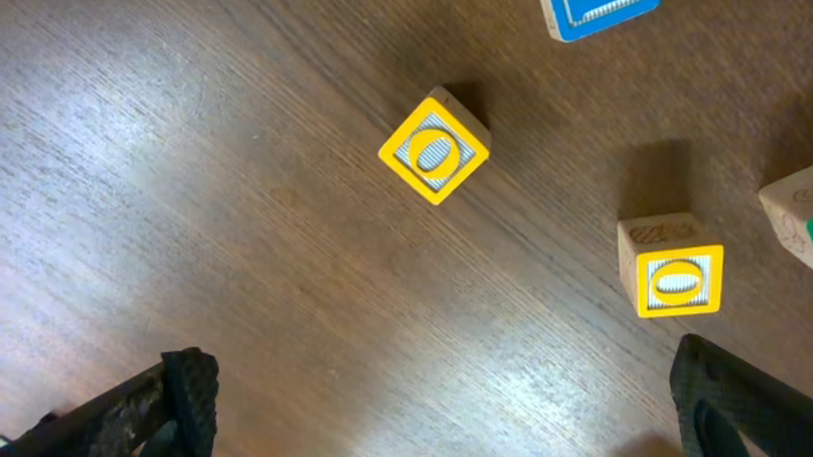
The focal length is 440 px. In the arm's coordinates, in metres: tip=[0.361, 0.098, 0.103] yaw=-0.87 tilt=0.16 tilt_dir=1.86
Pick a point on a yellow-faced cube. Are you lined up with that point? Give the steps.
Yellow-faced cube: pixel (434, 149)
Spot straight below the gripper: (464, 196)
Offset right in the picture: about -0.010 m
Offset up in the picture: about 0.029 m
Picture right, in the arm's axes = (cos(yaw), sin(yaw)) = (cos(-0.87), sin(-0.87)) = (0.645, -0.764)
Picture up, in the arm's axes = (-sin(yaw), cos(yaw)) = (0.764, 0.645)
Move = offset right * picture right + offset up * picture up = -0.010 * (0.645, -0.764) + 0.029 * (0.764, 0.645) = (0.016, 0.026) m
New position = tip + move = (0.361, 0.098) + (0.016, 0.026) = (0.377, 0.124) m
Distance to move = sqrt(0.016^2 + 0.026^2) = 0.031 m
Lined up (within 0.02 m)? 0.031 >= 0.02, so no
